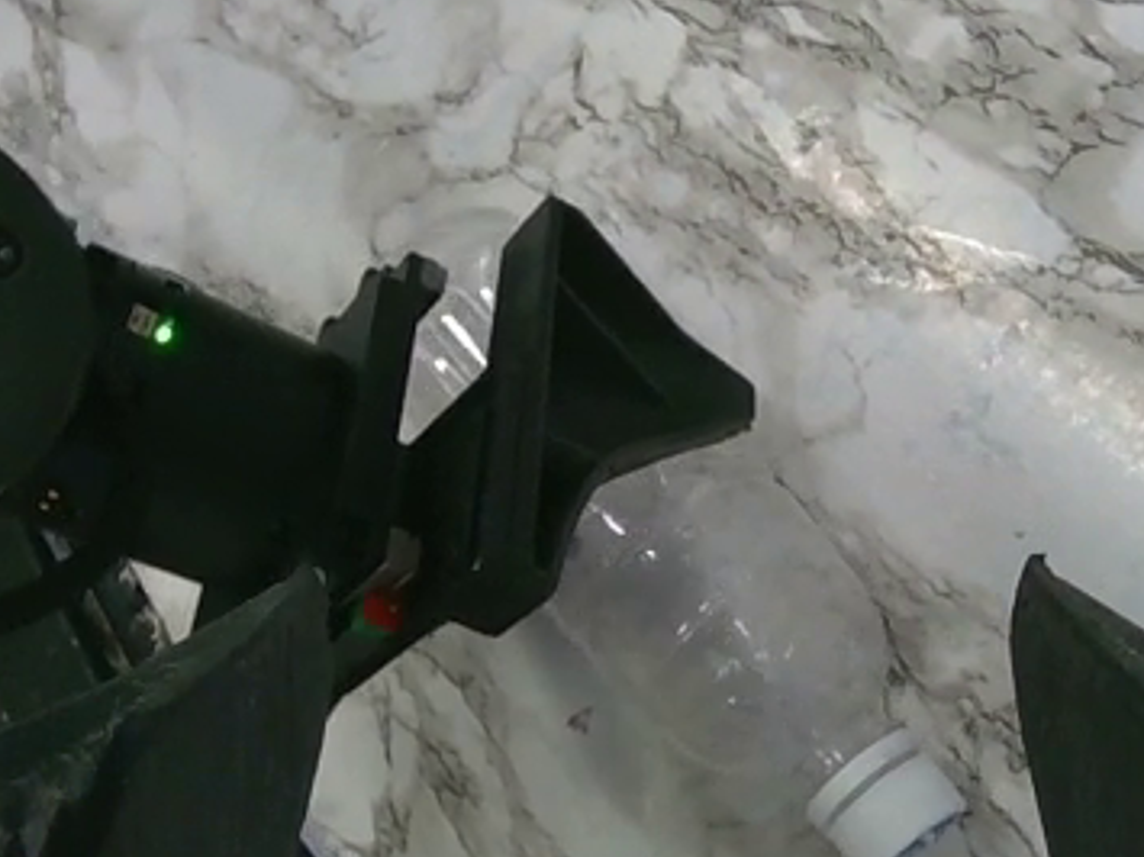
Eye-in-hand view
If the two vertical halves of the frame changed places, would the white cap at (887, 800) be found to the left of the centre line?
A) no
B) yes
B)
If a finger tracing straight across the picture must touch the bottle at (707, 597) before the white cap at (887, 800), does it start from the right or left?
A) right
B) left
B)
